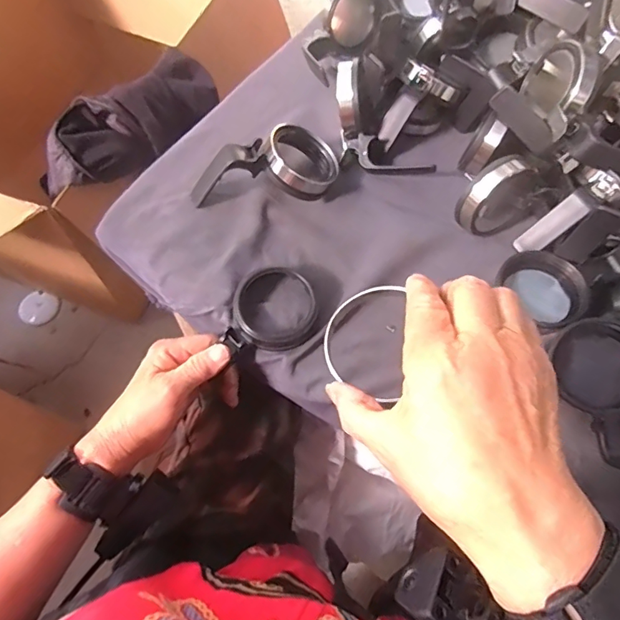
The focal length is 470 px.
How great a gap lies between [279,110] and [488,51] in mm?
221

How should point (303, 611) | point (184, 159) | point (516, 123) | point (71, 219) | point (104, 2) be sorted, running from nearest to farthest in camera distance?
point (303, 611) → point (516, 123) → point (184, 159) → point (71, 219) → point (104, 2)

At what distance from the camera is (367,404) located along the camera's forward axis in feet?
0.788

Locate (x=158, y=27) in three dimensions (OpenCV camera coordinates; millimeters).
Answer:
(-401, -748, 1222)

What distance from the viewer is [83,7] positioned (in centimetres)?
105.6

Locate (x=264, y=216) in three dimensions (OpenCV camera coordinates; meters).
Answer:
(-0.042, -0.086, 0.427)

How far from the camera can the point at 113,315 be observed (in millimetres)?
899

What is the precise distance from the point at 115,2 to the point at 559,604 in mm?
1377

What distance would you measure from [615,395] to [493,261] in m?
0.141

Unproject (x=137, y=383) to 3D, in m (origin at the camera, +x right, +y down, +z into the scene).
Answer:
(-0.133, 0.056, 0.357)

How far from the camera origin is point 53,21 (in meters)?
1.011

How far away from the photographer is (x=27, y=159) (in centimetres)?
107.2

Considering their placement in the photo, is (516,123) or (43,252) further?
(43,252)

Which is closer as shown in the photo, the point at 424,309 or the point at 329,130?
the point at 424,309

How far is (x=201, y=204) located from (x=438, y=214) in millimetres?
221

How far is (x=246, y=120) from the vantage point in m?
0.484

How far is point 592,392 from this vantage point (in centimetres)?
36.5

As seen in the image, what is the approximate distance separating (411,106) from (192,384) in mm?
317

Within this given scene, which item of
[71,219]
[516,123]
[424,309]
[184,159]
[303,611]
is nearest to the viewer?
[424,309]

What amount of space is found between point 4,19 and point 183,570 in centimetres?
109.6

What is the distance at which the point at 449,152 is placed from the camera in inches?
18.94

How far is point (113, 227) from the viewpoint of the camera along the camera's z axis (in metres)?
0.428

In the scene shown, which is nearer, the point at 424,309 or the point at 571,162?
the point at 424,309
